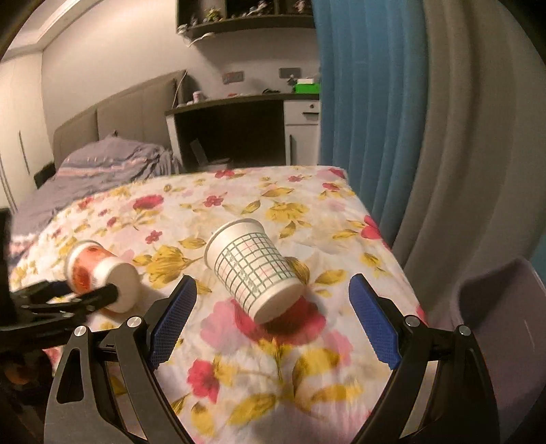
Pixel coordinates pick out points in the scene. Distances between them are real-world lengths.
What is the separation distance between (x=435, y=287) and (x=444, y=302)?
0.043 meters

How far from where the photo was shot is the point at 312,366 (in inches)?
5.51

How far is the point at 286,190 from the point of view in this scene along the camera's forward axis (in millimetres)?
380

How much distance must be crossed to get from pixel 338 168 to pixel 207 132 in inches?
50.15

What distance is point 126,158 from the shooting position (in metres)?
1.195

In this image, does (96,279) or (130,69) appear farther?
(130,69)

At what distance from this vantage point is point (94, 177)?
40.97 inches

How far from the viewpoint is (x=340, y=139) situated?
796 millimetres

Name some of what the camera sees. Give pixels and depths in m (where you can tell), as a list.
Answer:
- purple bin (505, 324)
- dark desk (232, 130): 1.372 m
- rumpled grey blanket (113, 164): 1.139 m
- green-grid paper cup (254, 270): 0.163 m

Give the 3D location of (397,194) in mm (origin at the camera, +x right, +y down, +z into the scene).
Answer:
(283, -66, 408)

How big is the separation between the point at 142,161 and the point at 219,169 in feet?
1.799

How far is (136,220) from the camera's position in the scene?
1.093 ft

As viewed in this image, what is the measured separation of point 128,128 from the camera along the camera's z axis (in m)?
1.295

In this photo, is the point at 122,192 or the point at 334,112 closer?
the point at 122,192

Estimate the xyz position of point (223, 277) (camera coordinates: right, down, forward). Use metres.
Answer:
(-0.041, 0.047, 0.177)

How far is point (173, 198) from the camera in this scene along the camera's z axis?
15.29 inches

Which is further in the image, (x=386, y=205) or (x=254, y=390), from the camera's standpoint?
(x=386, y=205)

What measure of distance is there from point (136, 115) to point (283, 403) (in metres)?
1.860
